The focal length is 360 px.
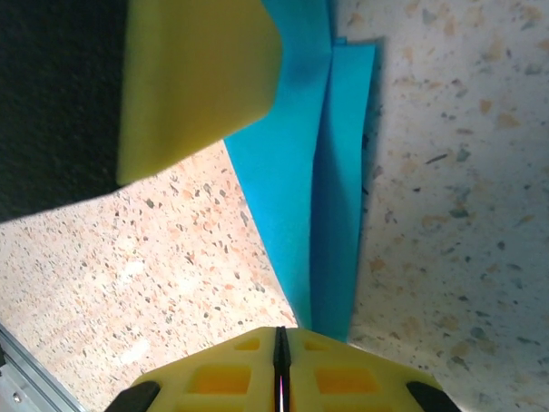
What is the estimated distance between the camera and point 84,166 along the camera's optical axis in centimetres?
4.1

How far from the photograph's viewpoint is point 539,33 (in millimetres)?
56

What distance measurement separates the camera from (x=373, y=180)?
0.258 ft

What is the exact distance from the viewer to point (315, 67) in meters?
0.076

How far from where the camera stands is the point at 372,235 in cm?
8.3

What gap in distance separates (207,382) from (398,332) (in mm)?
48

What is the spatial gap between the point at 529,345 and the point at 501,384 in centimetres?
1.3

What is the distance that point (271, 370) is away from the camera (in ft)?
0.216

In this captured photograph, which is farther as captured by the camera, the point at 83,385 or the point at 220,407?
the point at 83,385

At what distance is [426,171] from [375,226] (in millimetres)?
17

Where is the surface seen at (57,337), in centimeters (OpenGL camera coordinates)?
(-13.9, -8.4, -22.4)

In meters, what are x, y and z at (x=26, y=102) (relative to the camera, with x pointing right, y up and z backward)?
(-0.026, 0.011, -0.037)

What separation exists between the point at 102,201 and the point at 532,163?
0.140m

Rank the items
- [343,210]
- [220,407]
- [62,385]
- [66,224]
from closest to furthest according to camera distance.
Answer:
[220,407], [343,210], [66,224], [62,385]

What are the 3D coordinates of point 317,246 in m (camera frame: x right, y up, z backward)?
(0.011, -0.010, -0.089)

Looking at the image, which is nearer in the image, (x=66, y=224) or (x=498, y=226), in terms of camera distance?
(x=498, y=226)

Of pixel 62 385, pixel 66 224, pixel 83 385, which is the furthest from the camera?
pixel 62 385

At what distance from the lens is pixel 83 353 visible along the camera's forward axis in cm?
20.8

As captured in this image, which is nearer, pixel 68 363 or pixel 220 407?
pixel 220 407

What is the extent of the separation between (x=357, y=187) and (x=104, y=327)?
6.31 inches

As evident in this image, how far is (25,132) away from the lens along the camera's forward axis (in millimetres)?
38

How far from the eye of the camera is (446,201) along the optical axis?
0.072 metres
